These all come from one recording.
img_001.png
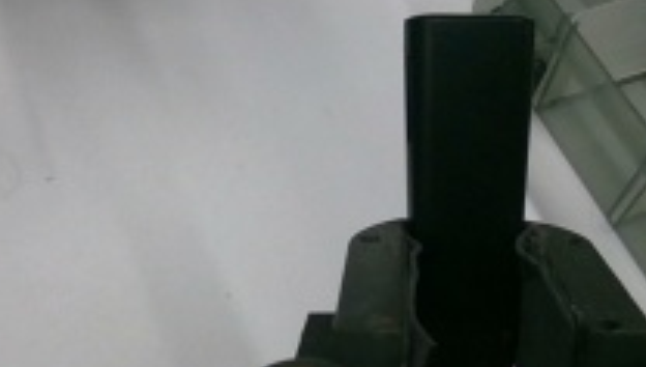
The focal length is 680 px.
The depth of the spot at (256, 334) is eighteen centimetres.
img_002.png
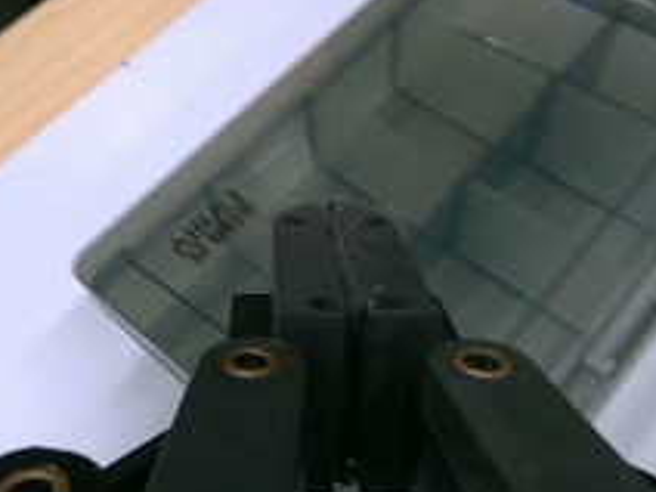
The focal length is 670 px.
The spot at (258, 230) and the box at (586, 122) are eleven centimetres apart.
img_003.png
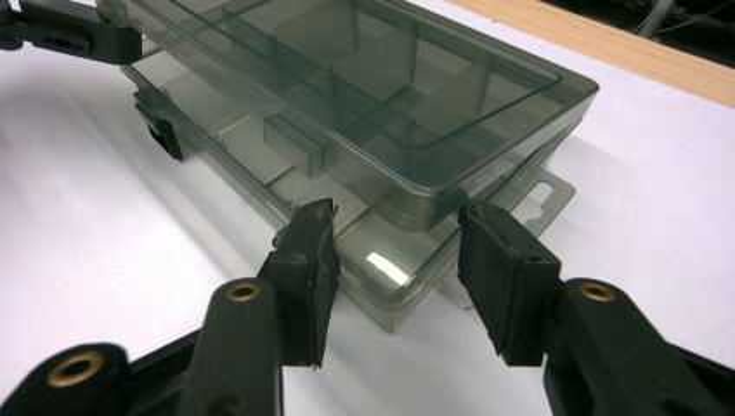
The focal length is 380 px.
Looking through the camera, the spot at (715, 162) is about twenty centimetres away.
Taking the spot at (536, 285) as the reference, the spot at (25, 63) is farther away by nineteen centimetres.
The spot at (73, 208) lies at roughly eighteen centimetres from the camera.
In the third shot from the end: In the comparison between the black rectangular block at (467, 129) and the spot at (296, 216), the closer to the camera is the black rectangular block at (467, 129).
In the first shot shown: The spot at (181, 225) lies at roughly twenty centimetres from the camera.
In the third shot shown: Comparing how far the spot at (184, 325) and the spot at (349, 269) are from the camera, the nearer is the spot at (349, 269).
